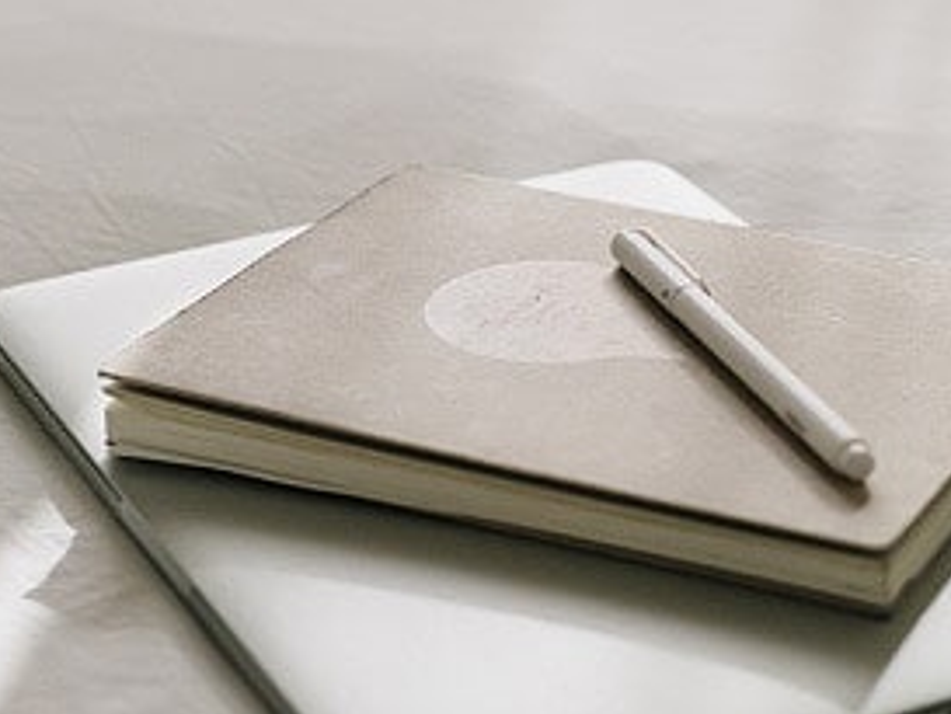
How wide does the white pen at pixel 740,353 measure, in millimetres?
11 mm
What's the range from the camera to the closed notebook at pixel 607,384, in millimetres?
1114 mm
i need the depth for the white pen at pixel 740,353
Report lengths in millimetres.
1115 mm
